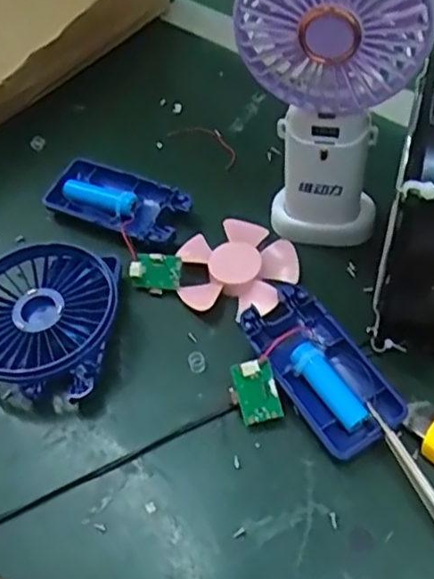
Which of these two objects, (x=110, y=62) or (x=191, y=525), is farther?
(x=110, y=62)

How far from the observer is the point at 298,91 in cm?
32.5

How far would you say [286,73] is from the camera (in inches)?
12.74

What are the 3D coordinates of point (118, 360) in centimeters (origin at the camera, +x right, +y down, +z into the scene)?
(-5.6, 4.0, 37.2)

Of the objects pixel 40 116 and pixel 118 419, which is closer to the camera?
pixel 118 419

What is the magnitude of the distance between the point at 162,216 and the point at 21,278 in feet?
0.309

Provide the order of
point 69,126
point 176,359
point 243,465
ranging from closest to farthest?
point 243,465
point 176,359
point 69,126

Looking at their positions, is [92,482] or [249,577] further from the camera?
[92,482]

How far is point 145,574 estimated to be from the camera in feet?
0.981

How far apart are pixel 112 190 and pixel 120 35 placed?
0.172 meters

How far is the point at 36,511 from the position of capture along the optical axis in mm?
320

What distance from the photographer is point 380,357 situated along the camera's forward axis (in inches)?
14.02

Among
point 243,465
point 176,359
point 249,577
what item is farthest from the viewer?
point 176,359

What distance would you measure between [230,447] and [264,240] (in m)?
0.134

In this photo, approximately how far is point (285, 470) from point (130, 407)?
0.292 ft

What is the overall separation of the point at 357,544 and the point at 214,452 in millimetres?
80

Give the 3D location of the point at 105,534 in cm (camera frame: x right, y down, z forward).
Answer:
(-5.3, 11.5, 31.2)

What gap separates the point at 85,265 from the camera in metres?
0.377

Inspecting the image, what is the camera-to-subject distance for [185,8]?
0.587 meters

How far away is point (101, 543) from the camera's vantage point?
1.015 feet

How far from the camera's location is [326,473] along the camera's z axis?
0.323m

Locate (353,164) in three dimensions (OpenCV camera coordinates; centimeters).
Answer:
(7.5, -6.9, 36.1)

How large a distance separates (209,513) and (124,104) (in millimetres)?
331
